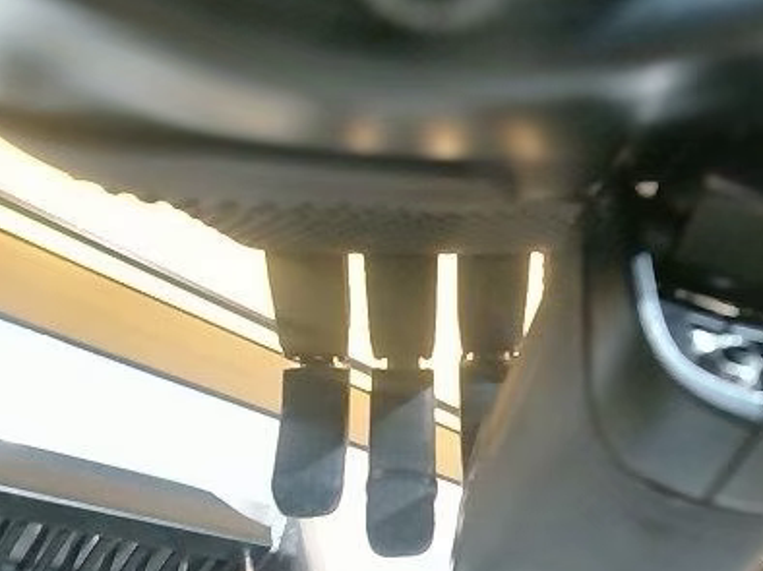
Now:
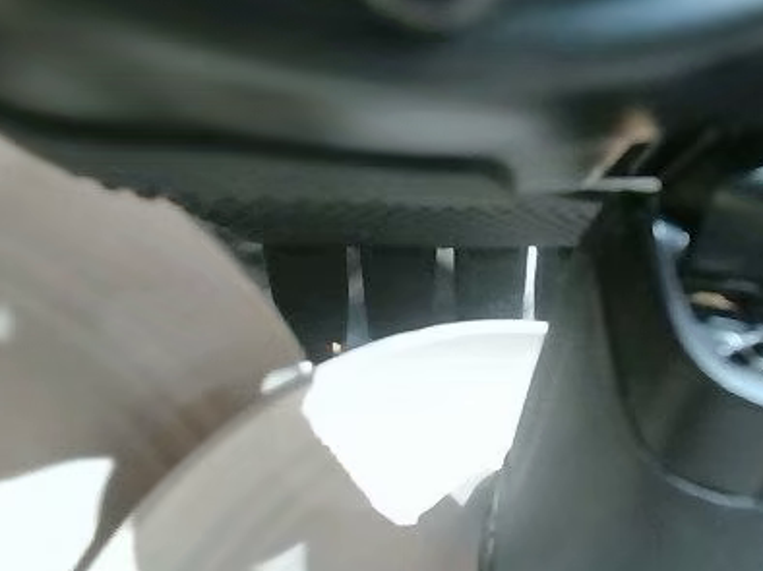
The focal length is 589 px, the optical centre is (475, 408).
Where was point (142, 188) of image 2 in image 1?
on the gripper
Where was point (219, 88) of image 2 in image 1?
on the gripper
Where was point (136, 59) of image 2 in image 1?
on the gripper
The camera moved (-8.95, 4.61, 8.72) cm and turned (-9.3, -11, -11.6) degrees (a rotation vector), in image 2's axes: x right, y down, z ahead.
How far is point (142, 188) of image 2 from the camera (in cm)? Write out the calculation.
Same point in image 1: it moves with the camera, so can't triangulate
Depth: about 6.4 cm
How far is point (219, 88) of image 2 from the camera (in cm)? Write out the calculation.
Same point in image 1: it moves with the camera, so can't triangulate
Depth: about 4.8 cm
